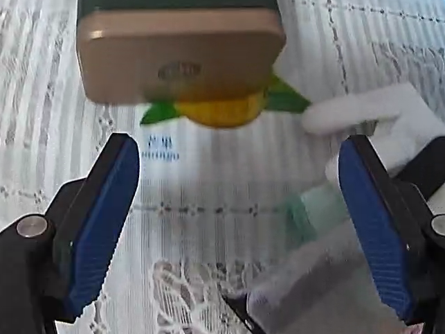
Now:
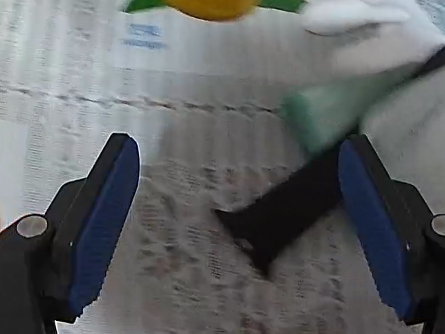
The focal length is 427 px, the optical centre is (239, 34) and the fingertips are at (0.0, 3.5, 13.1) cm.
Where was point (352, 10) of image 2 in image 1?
[351, 111]
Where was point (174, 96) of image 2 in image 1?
[188, 202]
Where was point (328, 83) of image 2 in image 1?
[327, 182]
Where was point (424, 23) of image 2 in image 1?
[422, 114]
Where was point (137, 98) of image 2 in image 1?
[156, 205]
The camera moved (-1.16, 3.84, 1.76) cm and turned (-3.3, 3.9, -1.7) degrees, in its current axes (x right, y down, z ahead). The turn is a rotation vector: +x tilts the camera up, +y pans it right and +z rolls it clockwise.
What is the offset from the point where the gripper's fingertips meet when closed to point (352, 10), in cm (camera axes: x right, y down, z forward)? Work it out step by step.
Same point in image 1: (351, 111)
Lens distortion: small
With the camera's turn undone = (351, 111) rotated by (3.3, -3.9, 1.7) degrees = (318, 88)
Shift in y = 88 - 10 = 78 px
Pixels from centre = 88 - 34 = 54 px
Depth = (focal length * move down - pixels from centre * move ahead) / shift = (427 * 3.84 - 54 * 1.76) / 78 = (1639.68 - 95.04) / 78 = 1544.64 / 78 = 19.8 cm
Right of the camera ~ 5.4 cm
Down from the camera ~ -1.1 cm
Offset = (right, down, depth) - fingertips = (5.4, -1.1, 19.8) - (0.0, 3.5, 13.1) = (5.4, -4.6, 6.7) cm
Between the fingers? no
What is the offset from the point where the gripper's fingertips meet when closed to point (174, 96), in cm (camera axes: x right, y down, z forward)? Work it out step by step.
Same point in image 1: (188, 202)
Lens distortion: too large to triangulate
Depth by eye ~ 15.9 cm
Right of the camera = (x - centre x) * depth / focal length = (174 - 239) * 15.9 / 427 = -2.4 cm
Down from the camera = (y - centre y) * depth / focal length = (96 - 34) * 15.9 / 427 = 2.3 cm
Offset = (right, down, depth) - fingertips = (-2.4, 2.3, 15.9) - (0.0, 3.5, 13.1) = (-2.4, -1.2, 2.8) cm
Between the fingers? no
